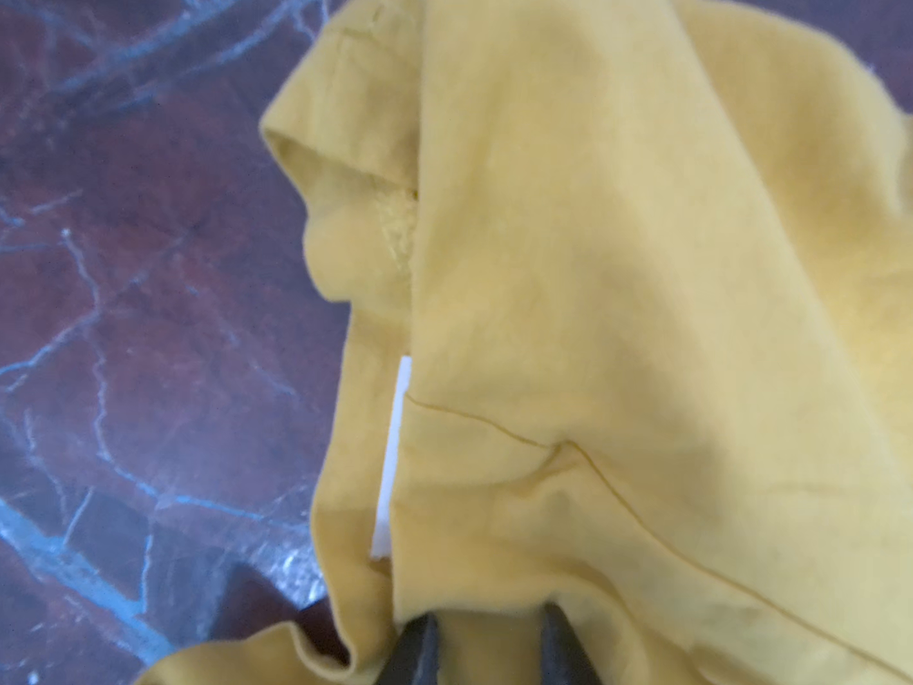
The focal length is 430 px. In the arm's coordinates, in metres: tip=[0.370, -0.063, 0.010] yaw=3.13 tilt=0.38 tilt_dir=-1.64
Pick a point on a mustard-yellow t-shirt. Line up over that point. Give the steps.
Mustard-yellow t-shirt: at (740, 301)
Where the gripper would land: (482, 635)
Offset right in the image ≈ 0.047 m
Offset up in the image ≈ 0.066 m
Image right, in the arm's axes = (cos(yaw), sin(yaw)) = (cos(3.13), sin(3.13)) = (-1.000, 0.012)
Image up, in the arm's axes = (-sin(yaw), cos(yaw)) = (-0.012, -1.000)
Move = offset right × image right + offset up × image up = 0.047 × (-1.000, 0.012) + 0.066 × (-0.012, -1.000) = (-0.048, -0.065) m
Target = tip + move = (0.370, -0.063) + (-0.048, -0.065) = (0.322, -0.128) m
Distance to move = √((-0.048)² + (-0.065)²) = 0.081 m
Lined up to begin with (within 0.02 m)? 0.081 ≥ 0.02, so no
